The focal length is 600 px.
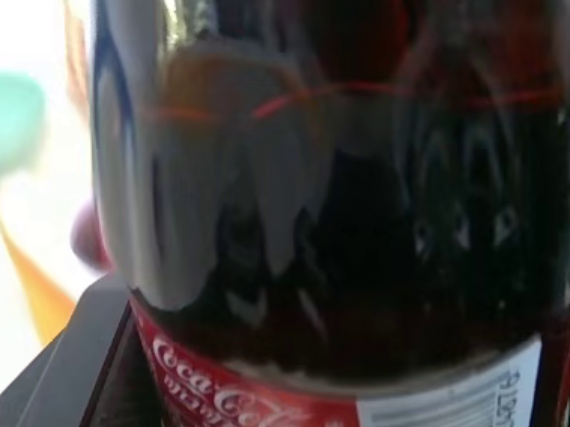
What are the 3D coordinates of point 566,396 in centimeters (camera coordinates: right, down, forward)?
(3.3, 2.1, 6.8)

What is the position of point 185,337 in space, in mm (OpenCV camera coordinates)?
(-10, 12, 57)

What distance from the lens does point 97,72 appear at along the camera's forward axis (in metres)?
0.063

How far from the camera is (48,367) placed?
2.57 inches

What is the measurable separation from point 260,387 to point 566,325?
3.1cm

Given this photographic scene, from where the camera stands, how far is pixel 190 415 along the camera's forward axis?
0.203 feet

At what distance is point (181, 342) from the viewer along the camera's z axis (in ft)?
0.189

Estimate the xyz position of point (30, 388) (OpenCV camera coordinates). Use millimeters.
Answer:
(-27, 19, 63)

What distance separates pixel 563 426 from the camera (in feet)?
0.233

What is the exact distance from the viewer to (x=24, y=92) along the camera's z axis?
1.455ft

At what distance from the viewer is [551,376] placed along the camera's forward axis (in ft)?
0.199

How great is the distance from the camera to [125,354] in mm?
67

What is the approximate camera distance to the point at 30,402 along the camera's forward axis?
2.41 inches
